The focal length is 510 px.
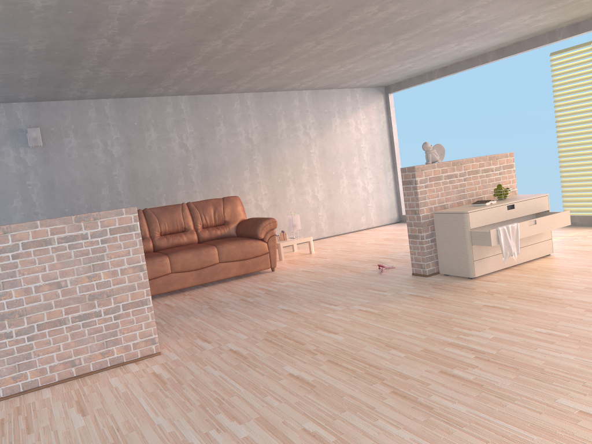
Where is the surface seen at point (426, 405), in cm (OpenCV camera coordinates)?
(60, 84, 236)

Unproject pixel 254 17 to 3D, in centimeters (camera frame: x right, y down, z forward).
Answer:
(-35, -171, 429)

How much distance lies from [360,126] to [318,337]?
6049 mm

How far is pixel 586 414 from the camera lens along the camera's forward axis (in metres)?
2.10

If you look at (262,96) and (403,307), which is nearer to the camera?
(403,307)

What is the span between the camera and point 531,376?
8.23 ft

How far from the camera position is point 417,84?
8.51 metres

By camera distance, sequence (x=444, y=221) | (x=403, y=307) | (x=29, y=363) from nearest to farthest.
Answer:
(x=29, y=363) → (x=403, y=307) → (x=444, y=221)

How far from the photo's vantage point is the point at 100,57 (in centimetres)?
486

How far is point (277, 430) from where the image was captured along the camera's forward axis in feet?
7.57

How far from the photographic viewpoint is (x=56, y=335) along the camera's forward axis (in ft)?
10.8

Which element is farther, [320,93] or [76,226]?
[320,93]

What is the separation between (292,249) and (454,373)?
16.7 feet

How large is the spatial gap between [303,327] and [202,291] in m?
2.12

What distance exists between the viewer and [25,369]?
3.21m

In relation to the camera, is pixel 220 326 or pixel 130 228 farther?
pixel 220 326

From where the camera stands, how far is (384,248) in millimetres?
6848

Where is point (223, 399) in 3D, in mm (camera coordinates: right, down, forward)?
(-386, 943, 2728)

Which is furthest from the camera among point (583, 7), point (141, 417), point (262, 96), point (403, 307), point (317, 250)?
point (262, 96)

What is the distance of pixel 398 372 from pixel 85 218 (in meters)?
2.19

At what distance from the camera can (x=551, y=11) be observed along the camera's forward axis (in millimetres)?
5409

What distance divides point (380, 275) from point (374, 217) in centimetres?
402

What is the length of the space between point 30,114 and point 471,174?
210 inches
